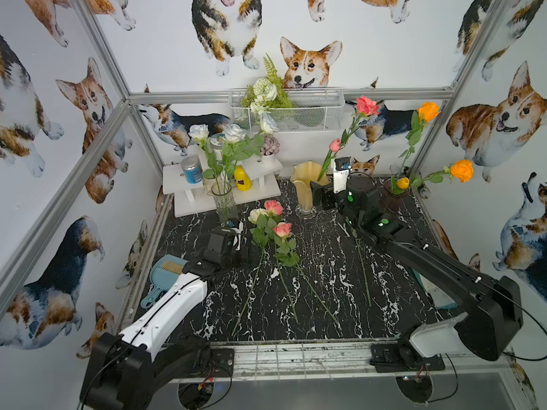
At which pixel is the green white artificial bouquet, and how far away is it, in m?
(267, 93), 0.791 m
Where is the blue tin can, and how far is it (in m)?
(191, 166), 0.953 m
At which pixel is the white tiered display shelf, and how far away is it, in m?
(253, 177), 1.032 m
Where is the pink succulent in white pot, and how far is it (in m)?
(271, 147), 0.996 m
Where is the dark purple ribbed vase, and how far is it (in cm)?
(395, 193), 90.0 cm
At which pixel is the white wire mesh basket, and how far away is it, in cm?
(312, 111), 86.3 cm
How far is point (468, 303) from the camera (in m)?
0.442
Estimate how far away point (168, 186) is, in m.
0.994
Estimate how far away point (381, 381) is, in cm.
72.8
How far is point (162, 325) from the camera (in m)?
0.459
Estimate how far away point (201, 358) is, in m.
0.653
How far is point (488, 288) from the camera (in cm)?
43.6
